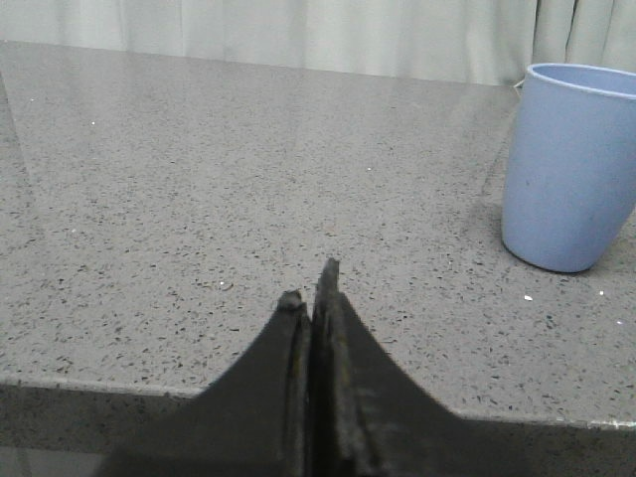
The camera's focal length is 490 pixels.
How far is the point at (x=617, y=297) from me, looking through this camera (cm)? Somewhere near 26.8cm.
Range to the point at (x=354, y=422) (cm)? The depth is 6.8cm.
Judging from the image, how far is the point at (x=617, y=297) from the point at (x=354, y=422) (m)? It's about 0.255m.
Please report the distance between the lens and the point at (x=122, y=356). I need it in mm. Estimated at 198mm.
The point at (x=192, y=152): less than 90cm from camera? Yes
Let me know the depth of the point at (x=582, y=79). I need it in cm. Looks like 28.7cm.
